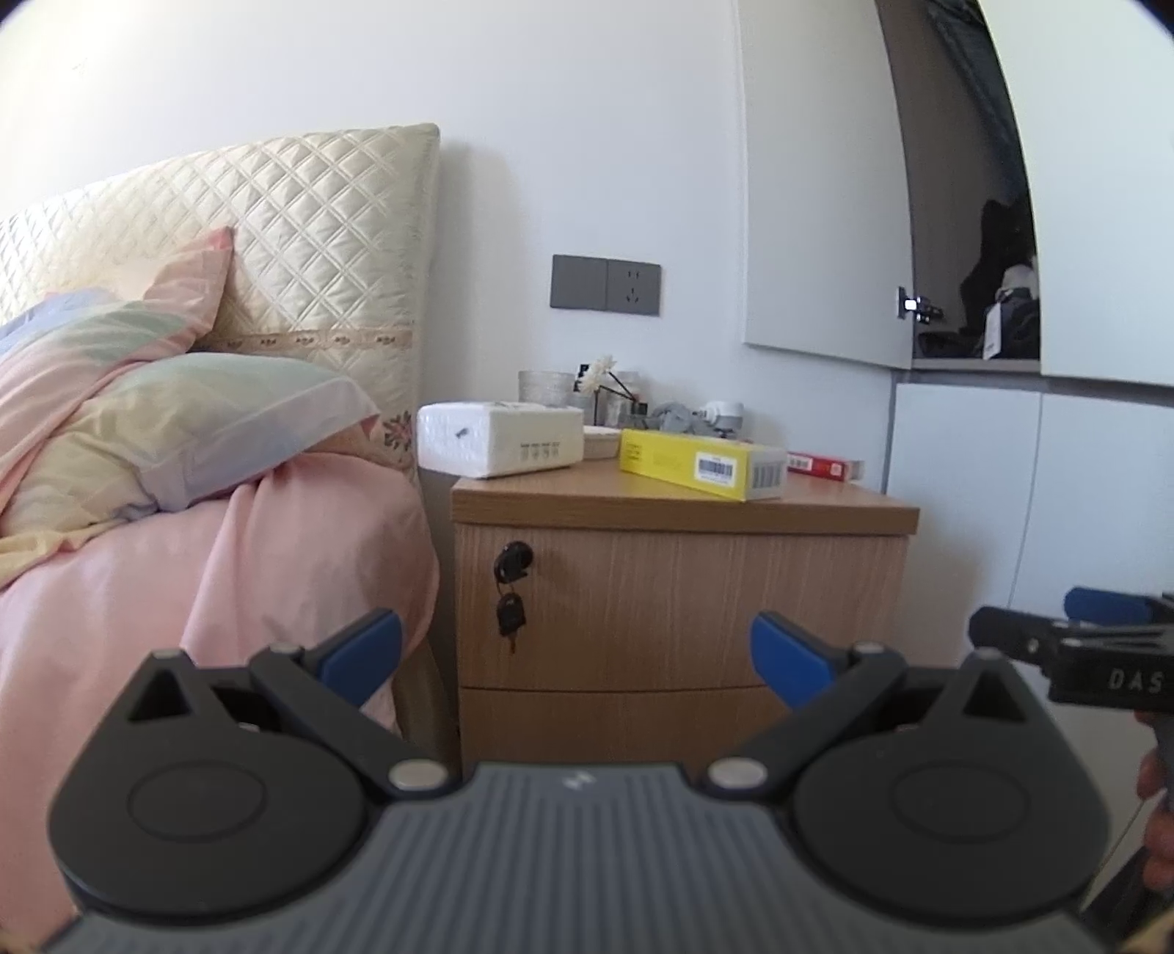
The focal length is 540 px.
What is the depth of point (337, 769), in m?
0.056
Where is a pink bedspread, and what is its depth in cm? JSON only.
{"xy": [328, 541], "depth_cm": 37.8}
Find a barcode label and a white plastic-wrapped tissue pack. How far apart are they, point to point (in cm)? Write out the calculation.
Barcode label: at (711, 468), depth ≈ 43.0 cm
White plastic-wrapped tissue pack: at (467, 439), depth ≈ 43.6 cm
Offset across the image ≈ 20.0 cm
Depth offset = 43.6 - 43.0 = 0.6 cm
Straight-line distance = sqrt(offset across the image^2 + depth offset^2) = sqrt(20.0^2 + 0.6^2) = 20.0 cm
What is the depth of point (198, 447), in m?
0.339
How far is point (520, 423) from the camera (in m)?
0.451
